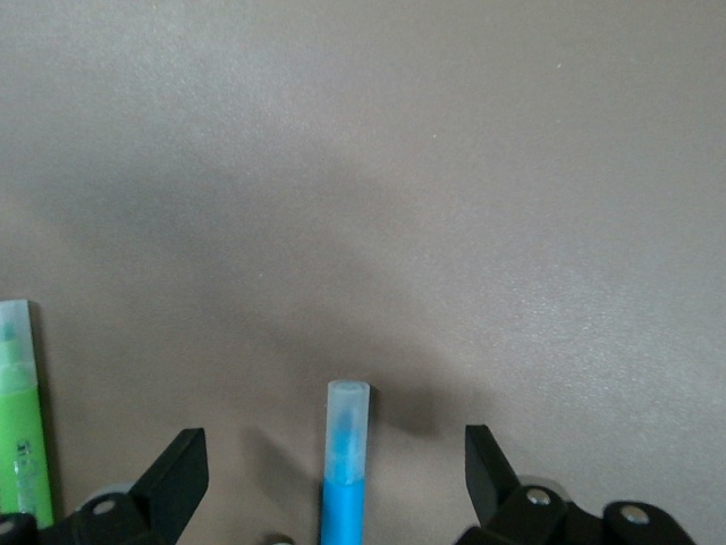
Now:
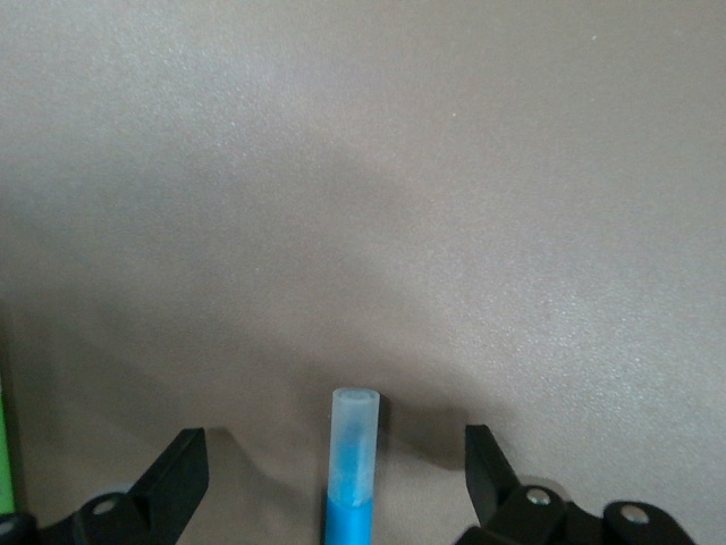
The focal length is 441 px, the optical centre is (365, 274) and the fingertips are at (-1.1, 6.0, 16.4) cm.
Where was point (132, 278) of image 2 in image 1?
[150, 284]
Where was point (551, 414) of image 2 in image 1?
[526, 404]
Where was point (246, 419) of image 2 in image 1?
[251, 409]
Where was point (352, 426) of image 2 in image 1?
[345, 413]
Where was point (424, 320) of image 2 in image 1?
[409, 320]
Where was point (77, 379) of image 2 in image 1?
[103, 375]
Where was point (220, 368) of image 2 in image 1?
[228, 363]
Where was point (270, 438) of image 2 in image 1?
[272, 425]
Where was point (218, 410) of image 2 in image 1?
[226, 401]
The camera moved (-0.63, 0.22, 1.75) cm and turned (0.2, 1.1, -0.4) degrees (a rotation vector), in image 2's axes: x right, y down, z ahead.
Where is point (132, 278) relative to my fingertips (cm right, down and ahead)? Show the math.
In image 1: (150, 284)
Lens distortion: small
Corrected for the turn = (150, 284) rotated by (-0.2, -1.1, 0.4) degrees = (139, 284)
Disparity in x = 139 - 132 = 7 px, too small to triangulate
Depth by eye ~ 14.7 cm
Right of the camera = (x - centre x) * depth / focal length = (132 - 365) * 14.7 / 441 = -7.8 cm
Down from the camera = (y - centre y) * depth / focal length = (278 - 274) * 14.7 / 441 = 0.1 cm
Offset = (right, down, depth) - fingertips = (-7.8, 0.1, 14.7) - (-1.1, 6.0, 16.4) = (-6.7, -5.9, -1.7) cm
Would the fingertips close on that exact spot? no
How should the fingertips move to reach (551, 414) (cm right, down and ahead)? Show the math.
In image 1: (526, 404)
Lens distortion: small
Corrected for the turn = (526, 404) rotated by (-0.2, -1.1, 0.4) degrees = (516, 406)
Disparity in x = 516 - 551 = -35 px
Pixels from centre = 516 - 365 = 151 px
Depth = (focal length * move right - pixels from centre * move ahead) / disparity = (441 * (-0.63) - 151 * 1.75) / (-35) = (-277.83 - 264.25) / (-35) = -542.08 / (-35) = 15.5 cm
Right of the camera = (x - centre x) * depth / focal length = (551 - 365) * 15.5 / 441 = 6.5 cm
Down from the camera = (y - centre y) * depth / focal length = (414 - 274) * 15.5 / 441 = 4.9 cm
Offset = (right, down, depth) - fingertips = (6.5, 4.9, 15.5) - (-1.1, 6.0, 16.4) = (7.6, -1.1, -0.9) cm
Would the fingertips close on that exact spot? no
